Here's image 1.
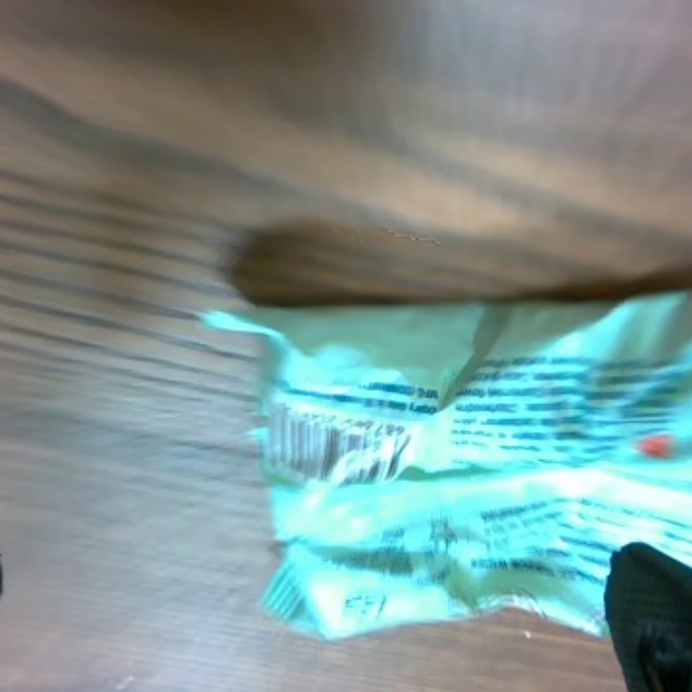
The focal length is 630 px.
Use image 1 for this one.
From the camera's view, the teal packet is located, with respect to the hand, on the right.
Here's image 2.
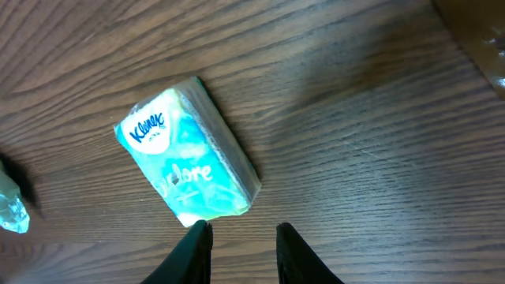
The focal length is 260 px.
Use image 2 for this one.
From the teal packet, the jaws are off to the right as seen in the photo.
